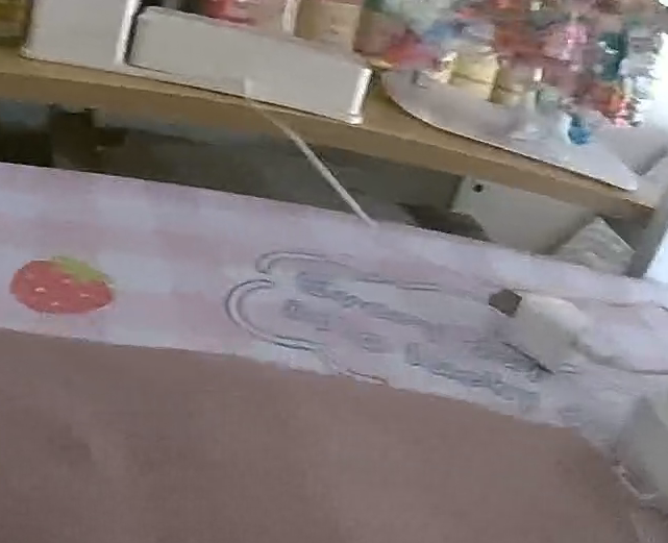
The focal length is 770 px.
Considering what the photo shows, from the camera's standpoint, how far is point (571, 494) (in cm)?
24.0

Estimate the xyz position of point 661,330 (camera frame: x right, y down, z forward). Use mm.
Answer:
(178, 25, 397)

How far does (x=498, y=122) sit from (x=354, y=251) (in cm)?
16.1

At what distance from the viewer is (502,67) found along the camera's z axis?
45.2 centimetres

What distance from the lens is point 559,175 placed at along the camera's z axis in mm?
476

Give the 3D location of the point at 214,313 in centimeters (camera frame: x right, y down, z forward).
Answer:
(-4.4, 1.5, 28.6)

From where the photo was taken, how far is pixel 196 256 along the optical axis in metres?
0.32

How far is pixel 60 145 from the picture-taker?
0.52m

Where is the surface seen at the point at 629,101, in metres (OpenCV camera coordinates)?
(0.199, -0.119, 0.489)

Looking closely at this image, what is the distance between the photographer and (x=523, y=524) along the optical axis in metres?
0.21

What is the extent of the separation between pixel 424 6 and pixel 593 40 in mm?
112

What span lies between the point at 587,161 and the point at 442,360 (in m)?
0.25

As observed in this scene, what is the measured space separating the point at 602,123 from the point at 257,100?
0.23 m

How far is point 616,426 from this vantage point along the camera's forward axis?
12.21 inches

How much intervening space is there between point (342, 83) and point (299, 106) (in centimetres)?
2.6

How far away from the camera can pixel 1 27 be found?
1.260ft

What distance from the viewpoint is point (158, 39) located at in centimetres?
38.6

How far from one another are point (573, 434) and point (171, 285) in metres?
0.16
